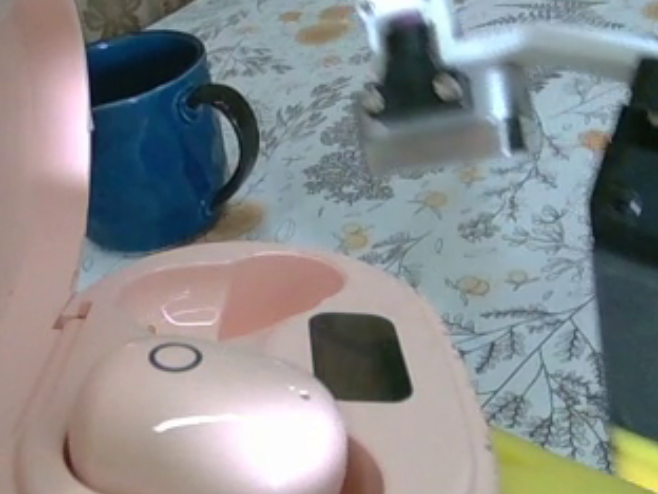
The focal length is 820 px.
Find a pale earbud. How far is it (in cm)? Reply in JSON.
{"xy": [220, 431], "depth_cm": 5.7}
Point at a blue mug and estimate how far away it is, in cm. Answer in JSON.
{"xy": [163, 182], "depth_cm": 38.9}
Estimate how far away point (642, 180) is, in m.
0.16
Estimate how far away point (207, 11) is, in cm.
71.8
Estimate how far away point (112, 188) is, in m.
0.39
